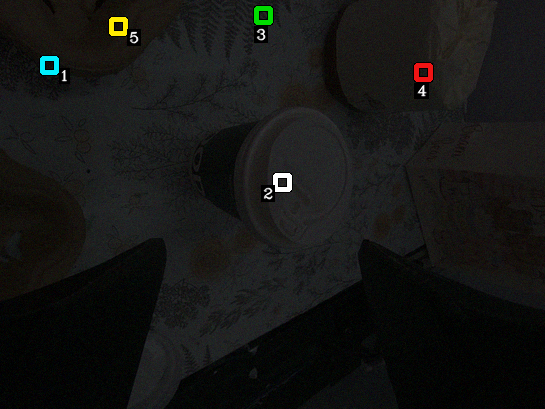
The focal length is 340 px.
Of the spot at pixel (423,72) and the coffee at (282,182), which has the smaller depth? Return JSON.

{"answer": "coffee at (282,182)"}

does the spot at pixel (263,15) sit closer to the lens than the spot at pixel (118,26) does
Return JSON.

{"answer": false}

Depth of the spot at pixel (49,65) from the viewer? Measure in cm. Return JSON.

{"answer_cm": 17.1}

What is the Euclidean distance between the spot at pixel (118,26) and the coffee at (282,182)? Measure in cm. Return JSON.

{"answer_cm": 12.2}

